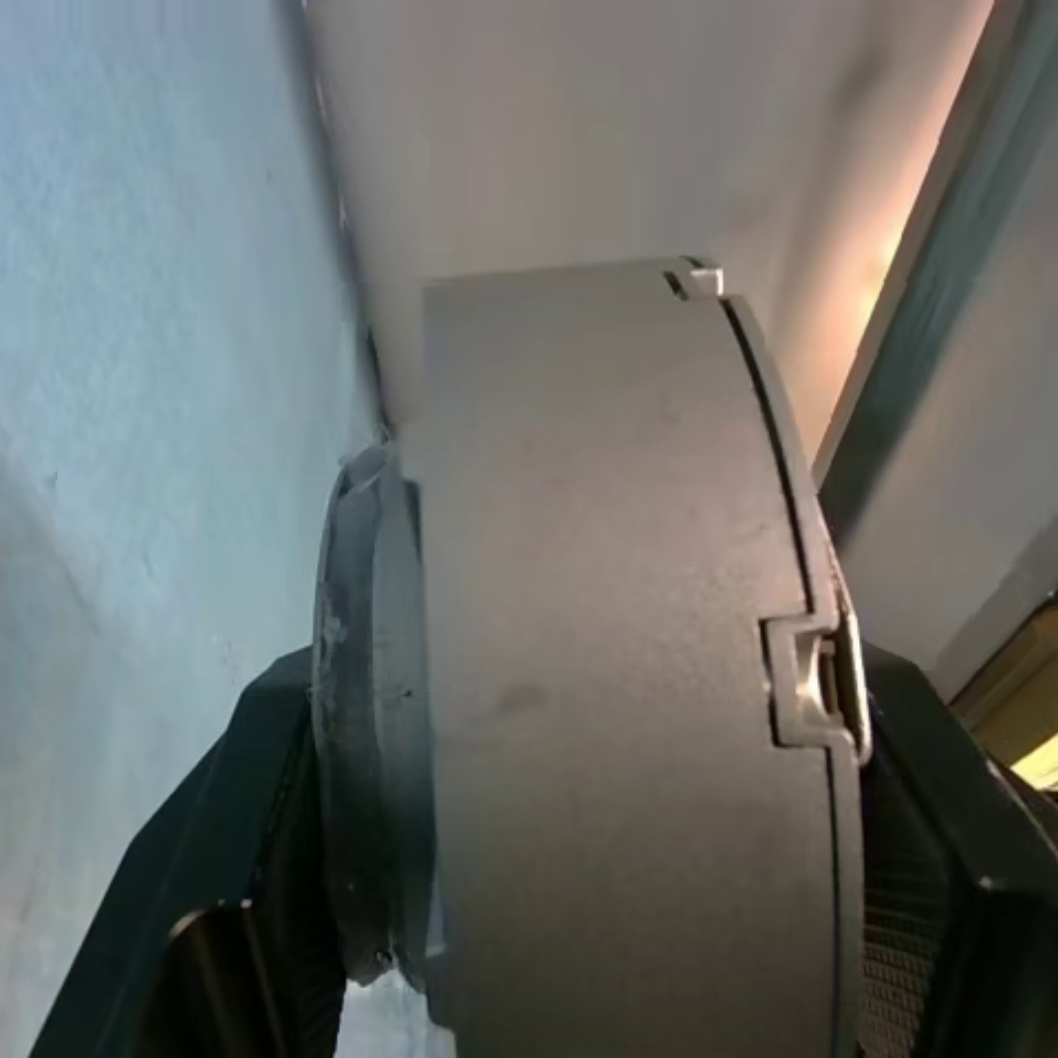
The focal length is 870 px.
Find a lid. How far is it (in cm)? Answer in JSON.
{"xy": [364, 730], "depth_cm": 7.2}
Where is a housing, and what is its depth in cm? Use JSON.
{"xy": [622, 664], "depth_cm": 6.5}
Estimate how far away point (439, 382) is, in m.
0.08
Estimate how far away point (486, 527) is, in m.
0.07
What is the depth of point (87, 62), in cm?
23.2
